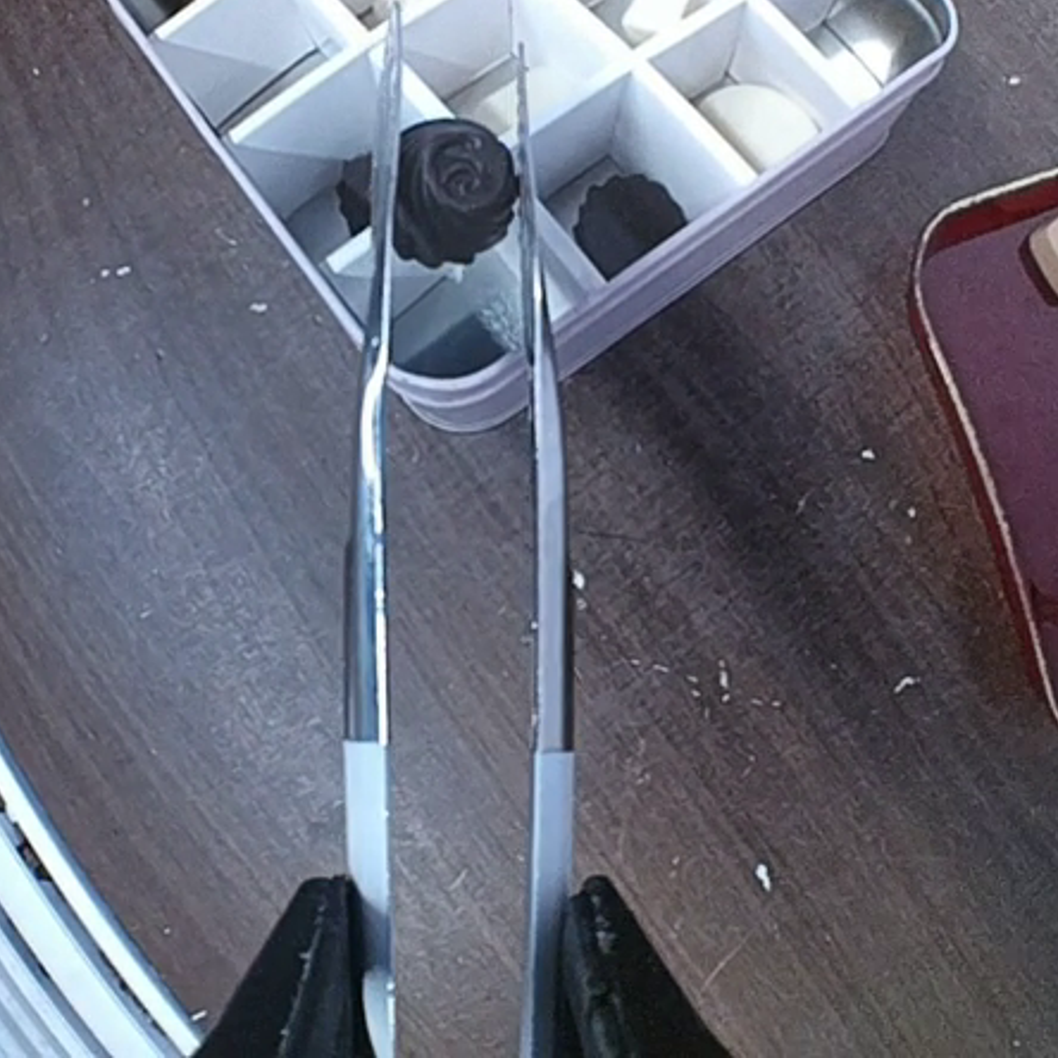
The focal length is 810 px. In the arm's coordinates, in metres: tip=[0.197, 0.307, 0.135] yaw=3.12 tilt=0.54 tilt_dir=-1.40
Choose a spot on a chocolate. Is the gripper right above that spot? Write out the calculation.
Chocolate: at (632, 213)
Spot straight below the gripper: (509, 729)
Error right in the picture ≈ 0.037 m
Error up in the picture ≈ 0.133 m
Picture right, in the arm's axes = (cos(yaw), sin(yaw)) = (cos(3.12), sin(3.12)) = (-1.000, 0.022)
Picture up, in the arm's axes = (-sin(yaw), cos(yaw)) = (-0.022, -1.000)
Move = error right × picture right + error up × picture up = 0.037 × (-1.000, 0.022) + 0.133 × (-0.022, -1.000) = (-0.040, -0.132) m
Target = tip + move = (0.197, 0.307) + (-0.040, -0.132) = (0.157, 0.175) m
Distance to move = √((-0.040)² + (-0.132)²) = 0.138 m
Lined up (within 0.02 m)? 0.138 ≥ 0.02, so no
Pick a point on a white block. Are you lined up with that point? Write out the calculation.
White block: at (658, 3)
Spot straight below the gripper: (509, 729)
Error right in the picture ≈ 0.049 m
Error up in the picture ≈ 0.191 m
Picture right, in the arm's axes = (cos(yaw), sin(yaw)) = (cos(3.12), sin(3.12)) = (-1.000, 0.022)
Picture up, in the arm's axes = (-sin(yaw), cos(yaw)) = (-0.022, -1.000)
Move = error right × picture right + error up × picture up = 0.049 × (-1.000, 0.022) + 0.191 × (-0.022, -1.000) = (-0.053, -0.190) m
Target = tip + move = (0.197, 0.307) + (-0.053, -0.190) = (0.144, 0.117) m
Distance to move = √((-0.053)² + (-0.190)²) = 0.197 m
Lined up (within 0.02 m)? 0.197 ≥ 0.02, so no
